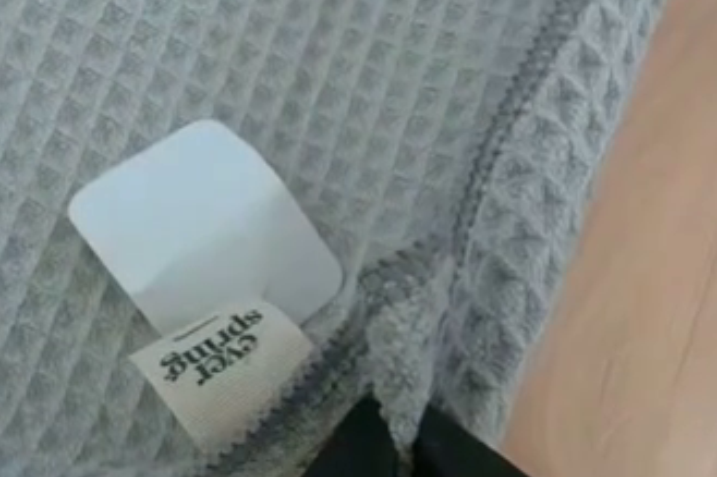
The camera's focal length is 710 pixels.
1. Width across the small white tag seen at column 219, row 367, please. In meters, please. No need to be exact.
about 0.03 m
